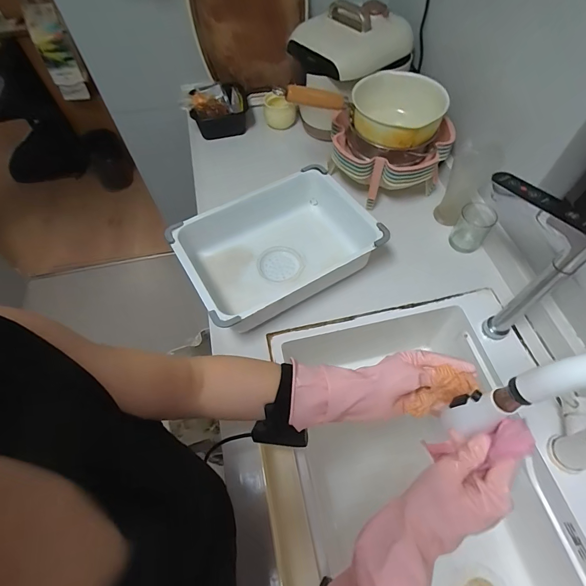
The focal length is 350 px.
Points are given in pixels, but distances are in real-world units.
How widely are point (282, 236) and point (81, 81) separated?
138.6 centimetres

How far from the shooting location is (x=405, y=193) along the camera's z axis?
0.82m

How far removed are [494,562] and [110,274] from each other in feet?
5.96

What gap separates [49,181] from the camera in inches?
79.10

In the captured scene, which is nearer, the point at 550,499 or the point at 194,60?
the point at 550,499

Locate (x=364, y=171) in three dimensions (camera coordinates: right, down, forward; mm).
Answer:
(151, -257, 744)

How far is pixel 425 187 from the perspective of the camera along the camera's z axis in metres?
0.80

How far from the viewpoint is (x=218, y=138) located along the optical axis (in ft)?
3.11

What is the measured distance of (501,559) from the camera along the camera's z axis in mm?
654

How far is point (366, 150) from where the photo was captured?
30.72 inches

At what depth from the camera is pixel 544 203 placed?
461mm

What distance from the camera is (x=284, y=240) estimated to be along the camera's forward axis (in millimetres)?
814

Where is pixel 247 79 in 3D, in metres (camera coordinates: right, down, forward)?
(-0.127, -0.593, 0.975)

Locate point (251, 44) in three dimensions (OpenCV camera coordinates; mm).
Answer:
(-106, -641, 908)

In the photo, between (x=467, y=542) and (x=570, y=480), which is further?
(x=467, y=542)

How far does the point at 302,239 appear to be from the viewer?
82.7 cm

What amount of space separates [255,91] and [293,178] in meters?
0.46

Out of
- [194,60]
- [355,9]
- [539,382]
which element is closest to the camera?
[539,382]

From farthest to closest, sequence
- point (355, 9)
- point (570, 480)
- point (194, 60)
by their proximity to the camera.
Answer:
1. point (194, 60)
2. point (355, 9)
3. point (570, 480)

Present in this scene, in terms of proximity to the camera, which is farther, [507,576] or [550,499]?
[507,576]

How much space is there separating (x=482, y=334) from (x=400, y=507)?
0.42 meters

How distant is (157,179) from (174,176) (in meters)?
0.09

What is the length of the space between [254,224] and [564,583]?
86.3cm
